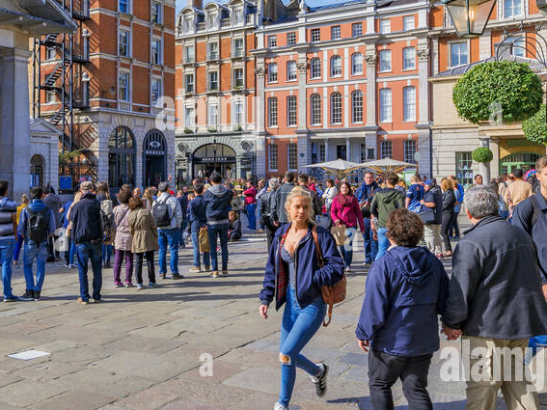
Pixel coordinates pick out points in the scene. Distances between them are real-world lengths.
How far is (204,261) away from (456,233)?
728cm

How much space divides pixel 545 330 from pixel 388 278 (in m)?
0.98

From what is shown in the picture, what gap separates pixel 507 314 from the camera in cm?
415

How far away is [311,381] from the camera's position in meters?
5.92

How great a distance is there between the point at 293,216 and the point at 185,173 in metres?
54.8

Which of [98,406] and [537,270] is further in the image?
[98,406]

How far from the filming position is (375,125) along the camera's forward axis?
166 ft

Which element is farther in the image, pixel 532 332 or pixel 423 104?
pixel 423 104

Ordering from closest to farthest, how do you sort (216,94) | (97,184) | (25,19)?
1. (97,184)
2. (25,19)
3. (216,94)

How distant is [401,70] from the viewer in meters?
49.5

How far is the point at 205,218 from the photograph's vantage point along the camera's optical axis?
12727 millimetres

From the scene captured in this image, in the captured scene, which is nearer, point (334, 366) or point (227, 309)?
point (334, 366)

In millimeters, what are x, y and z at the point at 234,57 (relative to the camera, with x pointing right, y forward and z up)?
(-3583, 56648, 13414)

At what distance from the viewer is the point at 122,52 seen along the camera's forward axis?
4199 cm

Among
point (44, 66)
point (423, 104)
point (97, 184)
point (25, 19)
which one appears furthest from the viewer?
point (423, 104)

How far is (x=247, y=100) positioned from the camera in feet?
184

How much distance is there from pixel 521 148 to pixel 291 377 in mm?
39249

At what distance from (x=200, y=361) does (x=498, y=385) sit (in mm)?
2983

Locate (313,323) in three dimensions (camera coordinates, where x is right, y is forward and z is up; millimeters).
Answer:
(268, 4719, -846)

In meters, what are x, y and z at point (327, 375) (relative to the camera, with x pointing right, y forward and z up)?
(0.45, 5.79, -1.49)

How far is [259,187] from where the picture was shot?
26170 millimetres

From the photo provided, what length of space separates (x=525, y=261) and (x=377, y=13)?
4866 centimetres

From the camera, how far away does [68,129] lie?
39.4 m
